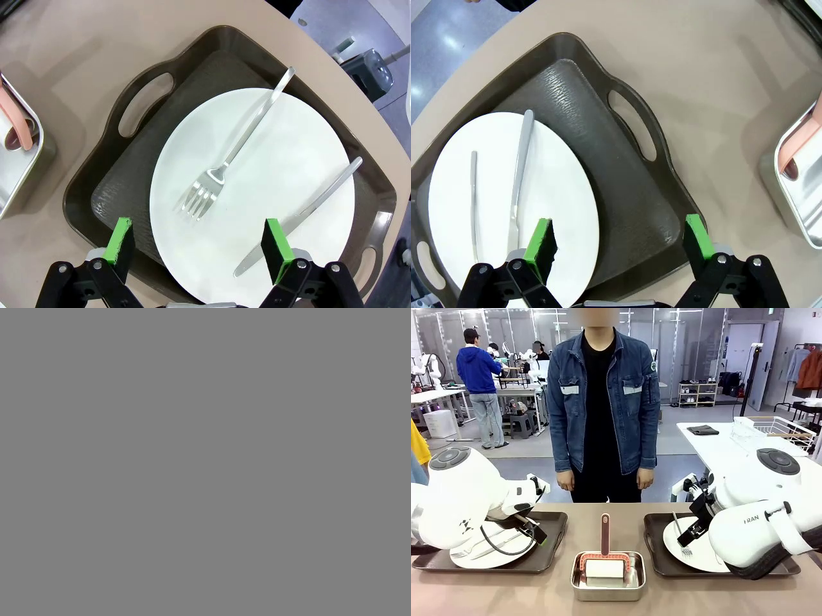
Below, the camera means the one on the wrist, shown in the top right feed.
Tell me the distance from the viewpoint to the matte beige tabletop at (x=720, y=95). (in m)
0.236

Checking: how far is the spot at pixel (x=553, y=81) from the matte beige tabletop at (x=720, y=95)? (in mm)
195

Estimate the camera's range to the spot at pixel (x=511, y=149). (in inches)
9.8

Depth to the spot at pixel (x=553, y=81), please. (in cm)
26.5

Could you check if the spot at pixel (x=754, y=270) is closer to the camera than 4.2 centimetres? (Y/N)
N

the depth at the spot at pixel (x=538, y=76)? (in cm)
26.5

